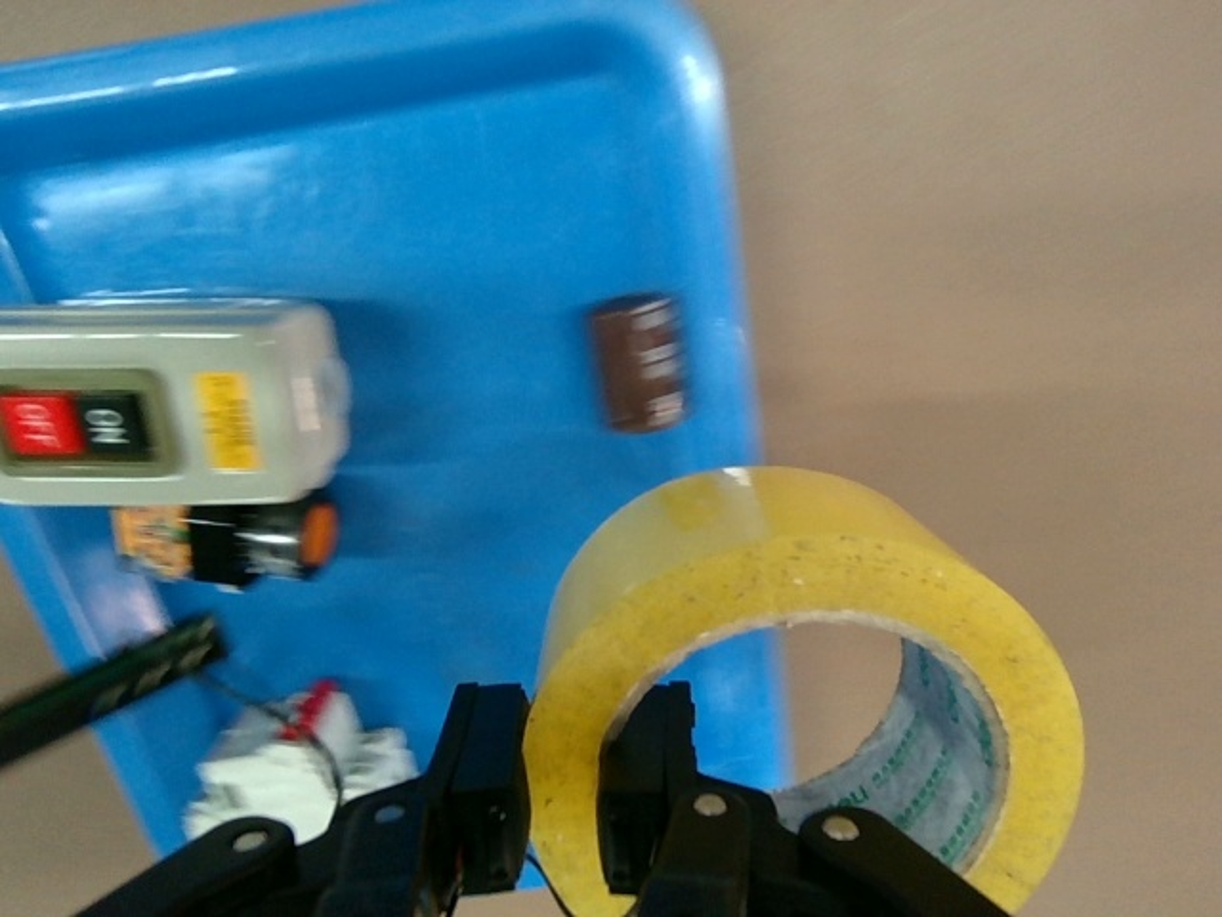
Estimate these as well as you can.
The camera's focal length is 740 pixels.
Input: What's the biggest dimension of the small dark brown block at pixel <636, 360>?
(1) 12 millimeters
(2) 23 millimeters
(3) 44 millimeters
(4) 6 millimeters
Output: (3) 44 millimeters
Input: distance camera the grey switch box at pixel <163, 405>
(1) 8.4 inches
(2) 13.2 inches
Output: (1) 8.4 inches
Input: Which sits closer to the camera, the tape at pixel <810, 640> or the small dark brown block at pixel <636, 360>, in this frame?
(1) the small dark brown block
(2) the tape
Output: (1) the small dark brown block
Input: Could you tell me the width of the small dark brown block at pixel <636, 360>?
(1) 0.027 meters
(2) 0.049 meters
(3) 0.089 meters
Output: (1) 0.027 meters
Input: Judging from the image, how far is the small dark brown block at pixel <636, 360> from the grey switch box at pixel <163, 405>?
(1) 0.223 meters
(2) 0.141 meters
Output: (2) 0.141 meters
